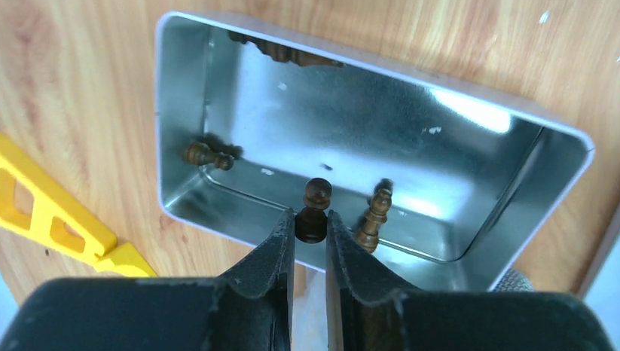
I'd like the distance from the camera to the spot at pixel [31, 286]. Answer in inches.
Approximately 14.6 inches
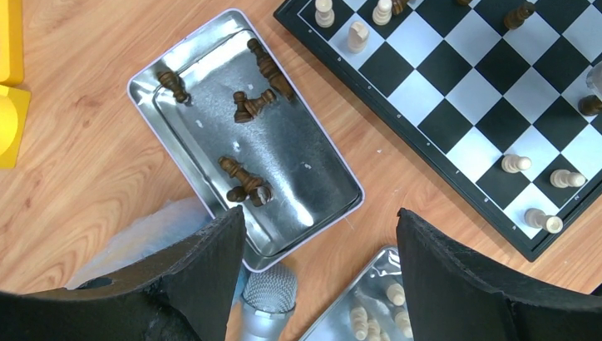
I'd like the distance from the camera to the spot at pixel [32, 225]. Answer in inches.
Approximately 14.3 inches
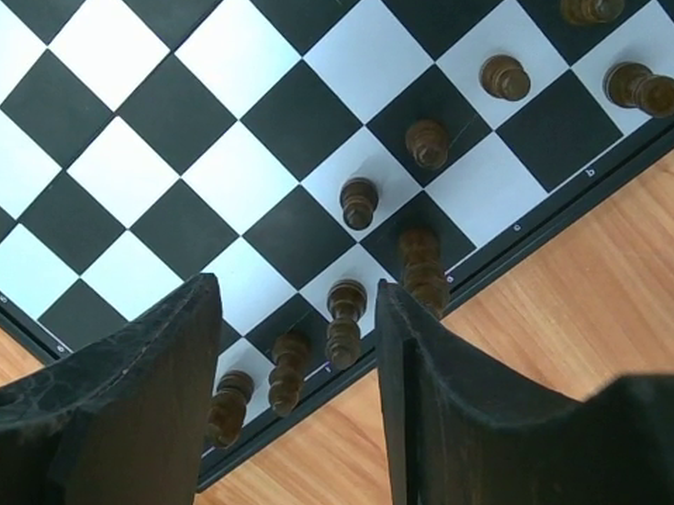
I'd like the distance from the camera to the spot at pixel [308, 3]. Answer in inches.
Approximately 8.6 inches
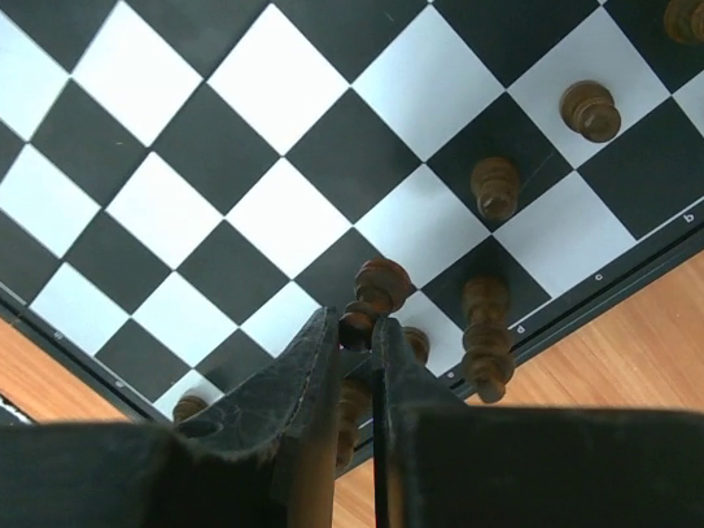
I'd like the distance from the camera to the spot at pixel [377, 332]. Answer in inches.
Approximately 4.9 inches
